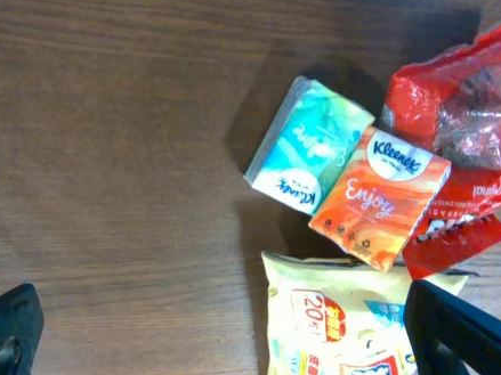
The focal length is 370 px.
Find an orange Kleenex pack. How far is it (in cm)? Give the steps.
Pixel: (370, 212)
Opposite edges: (347, 251), (411, 145)
Size in the image = sqrt((411 - 347)^2 + (251 - 145)^2) = 124 px
Actual size: about 7.4 cm
Depth = focal length * actual size / size in the image = 370 * 7.4 / 124 = 22.1 cm
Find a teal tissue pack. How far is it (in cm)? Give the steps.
Pixel: (322, 121)
Opposite edges: (280, 199), (337, 94)
Size in the image = sqrt((337 - 280)^2 + (199 - 94)^2) = 119 px
Actual size: about 7.3 cm
Depth = focal length * actual size / size in the image = 370 * 7.3 / 119 = 22.7 cm
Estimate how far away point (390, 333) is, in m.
0.233
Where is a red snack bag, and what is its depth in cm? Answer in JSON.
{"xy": [457, 106], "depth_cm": 21.6}
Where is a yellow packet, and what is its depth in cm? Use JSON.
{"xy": [337, 335], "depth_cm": 23.6}
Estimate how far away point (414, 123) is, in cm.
22.1
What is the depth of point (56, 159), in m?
0.229
